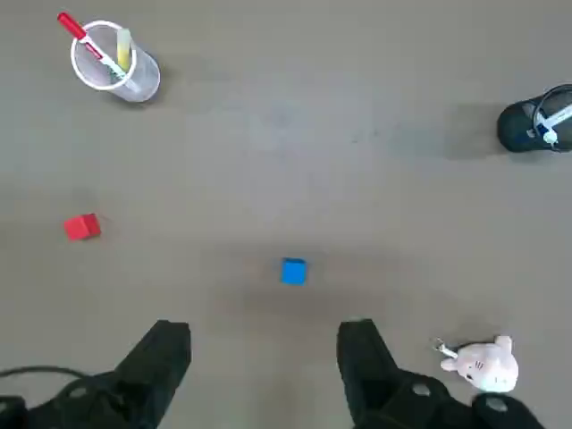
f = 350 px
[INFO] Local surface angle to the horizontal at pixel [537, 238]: 0 degrees
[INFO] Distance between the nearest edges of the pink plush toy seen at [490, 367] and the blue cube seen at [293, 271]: 263 millimetres
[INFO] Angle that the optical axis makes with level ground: 84 degrees
